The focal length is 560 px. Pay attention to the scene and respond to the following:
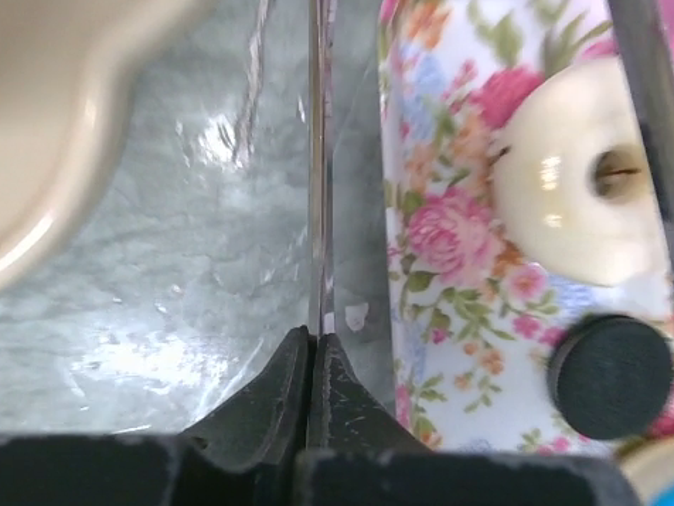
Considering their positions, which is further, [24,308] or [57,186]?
[24,308]

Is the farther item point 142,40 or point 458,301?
point 458,301

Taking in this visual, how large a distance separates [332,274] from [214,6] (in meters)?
0.10

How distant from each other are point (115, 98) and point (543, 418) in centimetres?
18.8

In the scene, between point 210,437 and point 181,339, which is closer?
point 210,437

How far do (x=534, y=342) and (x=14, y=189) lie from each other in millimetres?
184

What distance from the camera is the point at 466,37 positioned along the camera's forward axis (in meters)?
0.18

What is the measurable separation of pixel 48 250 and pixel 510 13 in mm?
169

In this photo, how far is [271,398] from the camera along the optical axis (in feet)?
0.31

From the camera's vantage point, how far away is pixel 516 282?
7.84 inches

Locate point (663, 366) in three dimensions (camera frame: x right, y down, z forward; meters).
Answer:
(0.117, 0.041, 0.196)

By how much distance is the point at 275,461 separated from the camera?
0.217ft

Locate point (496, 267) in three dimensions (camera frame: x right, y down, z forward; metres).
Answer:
(0.057, 0.005, 0.198)

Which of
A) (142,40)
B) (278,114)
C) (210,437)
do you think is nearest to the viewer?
(210,437)

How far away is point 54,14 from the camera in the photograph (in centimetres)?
16.8

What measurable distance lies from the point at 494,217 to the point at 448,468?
0.561 feet

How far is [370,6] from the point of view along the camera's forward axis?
0.599 ft

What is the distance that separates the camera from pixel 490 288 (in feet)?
0.65

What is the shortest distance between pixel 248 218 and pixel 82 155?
5.5 centimetres

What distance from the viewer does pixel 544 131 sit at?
0.533 ft

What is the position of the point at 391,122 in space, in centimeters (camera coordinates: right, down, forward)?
(1.7, -4.1, 17.8)

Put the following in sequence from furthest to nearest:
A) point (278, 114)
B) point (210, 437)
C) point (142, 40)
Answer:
point (278, 114) → point (142, 40) → point (210, 437)

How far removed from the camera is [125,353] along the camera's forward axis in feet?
0.64
